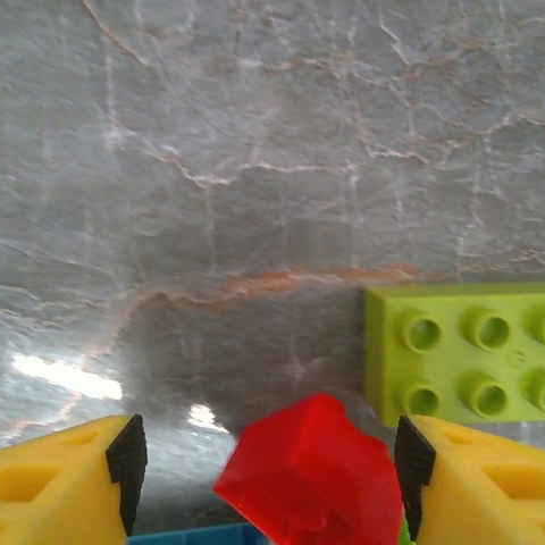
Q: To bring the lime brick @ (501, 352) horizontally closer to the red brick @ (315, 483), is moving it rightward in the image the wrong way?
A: yes
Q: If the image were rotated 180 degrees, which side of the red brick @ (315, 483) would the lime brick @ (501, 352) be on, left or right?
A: left
